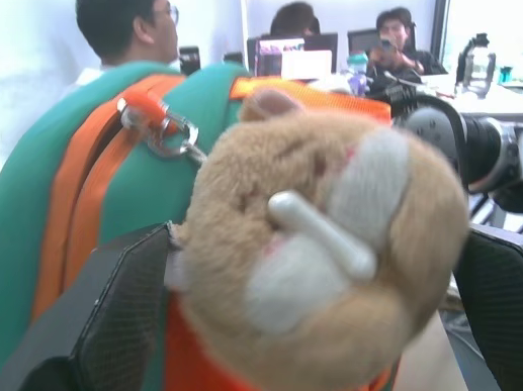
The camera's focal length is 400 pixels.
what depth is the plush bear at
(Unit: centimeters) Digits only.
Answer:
8.3
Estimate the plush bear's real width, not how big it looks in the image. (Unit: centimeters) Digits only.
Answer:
6.1
